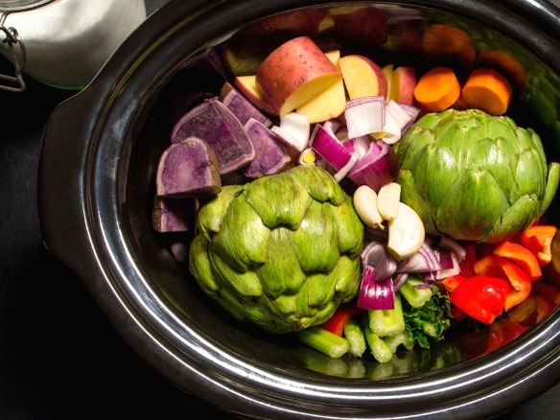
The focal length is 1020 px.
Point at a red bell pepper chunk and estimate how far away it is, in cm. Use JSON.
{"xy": [481, 297], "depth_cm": 58.5}
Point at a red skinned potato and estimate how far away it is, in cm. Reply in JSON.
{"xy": [294, 75], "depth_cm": 57.1}
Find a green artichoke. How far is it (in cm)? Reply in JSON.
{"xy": [279, 248], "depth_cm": 55.1}
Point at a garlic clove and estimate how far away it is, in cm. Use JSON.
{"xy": [406, 233], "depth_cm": 57.6}
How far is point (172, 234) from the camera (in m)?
0.583
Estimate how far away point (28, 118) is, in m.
0.657
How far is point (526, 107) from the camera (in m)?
0.622
